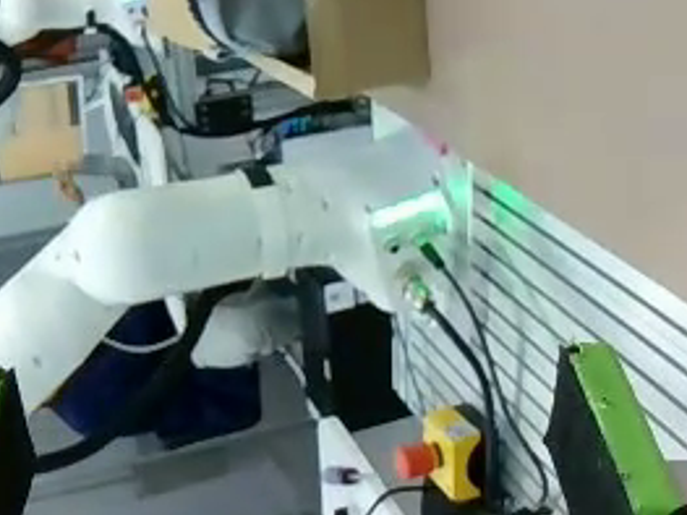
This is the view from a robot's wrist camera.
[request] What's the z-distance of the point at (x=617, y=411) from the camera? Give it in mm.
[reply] Around 121 mm.
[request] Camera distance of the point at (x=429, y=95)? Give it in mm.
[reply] Around 655 mm.
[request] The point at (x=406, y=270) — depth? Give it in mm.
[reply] Around 979 mm.
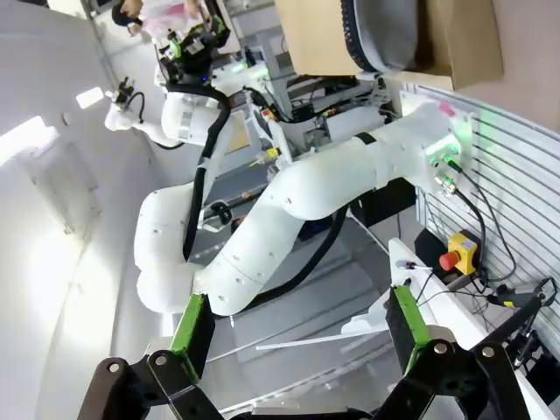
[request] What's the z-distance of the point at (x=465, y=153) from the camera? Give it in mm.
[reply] Around 545 mm.
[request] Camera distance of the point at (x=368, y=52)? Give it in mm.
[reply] Around 283 mm.
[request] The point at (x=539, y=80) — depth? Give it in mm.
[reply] Around 220 mm.
